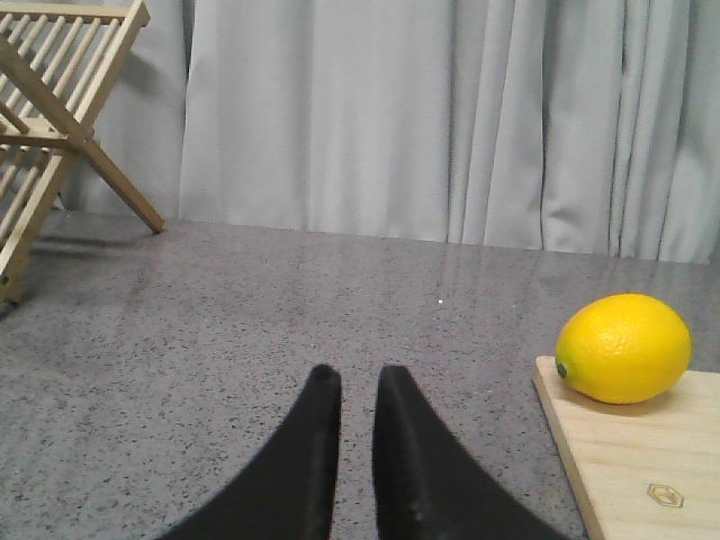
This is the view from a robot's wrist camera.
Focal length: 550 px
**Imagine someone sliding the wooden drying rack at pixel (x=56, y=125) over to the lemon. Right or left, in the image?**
right

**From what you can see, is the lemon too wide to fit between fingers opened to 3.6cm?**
yes

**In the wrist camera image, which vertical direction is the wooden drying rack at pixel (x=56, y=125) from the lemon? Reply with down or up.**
up

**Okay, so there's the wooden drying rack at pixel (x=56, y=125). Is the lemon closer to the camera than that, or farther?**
closer

